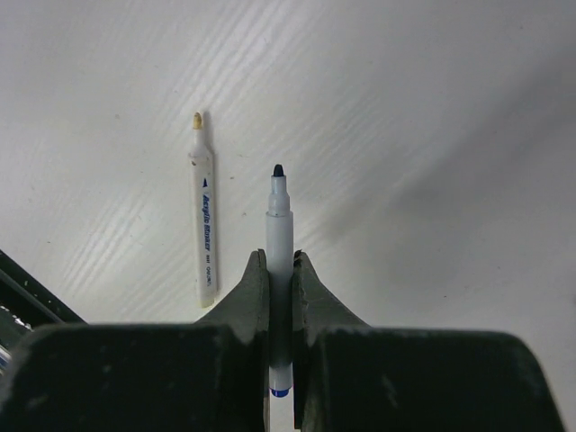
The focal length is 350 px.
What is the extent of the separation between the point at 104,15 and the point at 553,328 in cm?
26.7

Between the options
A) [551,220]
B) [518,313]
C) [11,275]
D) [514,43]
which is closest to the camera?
[514,43]

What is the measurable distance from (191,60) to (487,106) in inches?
5.22

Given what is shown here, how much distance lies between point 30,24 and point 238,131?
12.2cm

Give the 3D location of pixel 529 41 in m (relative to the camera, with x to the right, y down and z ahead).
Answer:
(0.091, -0.066, 0.131)

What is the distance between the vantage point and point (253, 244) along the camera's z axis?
7.67 inches

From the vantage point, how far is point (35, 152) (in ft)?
0.68

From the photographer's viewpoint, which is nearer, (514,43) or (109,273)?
(514,43)

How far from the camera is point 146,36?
0.17 metres

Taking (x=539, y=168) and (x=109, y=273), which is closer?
(x=539, y=168)

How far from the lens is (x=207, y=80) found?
0.547ft

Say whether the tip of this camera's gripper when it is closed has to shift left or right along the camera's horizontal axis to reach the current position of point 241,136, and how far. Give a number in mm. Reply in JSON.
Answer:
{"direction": "left", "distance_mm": 21}

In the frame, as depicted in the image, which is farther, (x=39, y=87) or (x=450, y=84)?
(x=39, y=87)

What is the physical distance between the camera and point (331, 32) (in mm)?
146

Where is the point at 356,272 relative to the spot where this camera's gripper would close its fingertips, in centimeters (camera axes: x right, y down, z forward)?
(3.8, 1.2, 3.7)

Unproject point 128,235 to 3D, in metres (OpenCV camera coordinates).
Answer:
(-0.098, 0.011, 0.215)

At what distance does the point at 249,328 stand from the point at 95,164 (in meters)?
0.17

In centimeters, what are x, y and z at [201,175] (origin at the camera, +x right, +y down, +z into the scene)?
(-4.4, -2.1, 17.7)

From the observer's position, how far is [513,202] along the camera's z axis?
0.507 feet

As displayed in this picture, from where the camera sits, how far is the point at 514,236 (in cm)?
16.0

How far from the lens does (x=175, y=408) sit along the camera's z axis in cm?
3.0

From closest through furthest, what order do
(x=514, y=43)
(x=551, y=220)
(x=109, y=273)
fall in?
(x=514, y=43), (x=551, y=220), (x=109, y=273)

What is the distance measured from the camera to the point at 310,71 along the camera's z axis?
154mm

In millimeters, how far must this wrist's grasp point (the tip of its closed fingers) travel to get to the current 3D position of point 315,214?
38

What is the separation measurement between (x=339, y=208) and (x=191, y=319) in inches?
4.99

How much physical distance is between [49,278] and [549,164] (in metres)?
0.31

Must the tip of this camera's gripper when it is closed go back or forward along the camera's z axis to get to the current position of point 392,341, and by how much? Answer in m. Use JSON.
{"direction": "back", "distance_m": 0.116}
